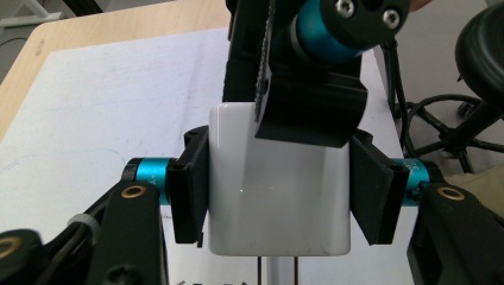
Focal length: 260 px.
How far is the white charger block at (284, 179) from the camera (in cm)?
7.7
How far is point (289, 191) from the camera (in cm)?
7.5
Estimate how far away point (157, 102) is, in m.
0.331
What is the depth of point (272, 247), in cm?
7.6
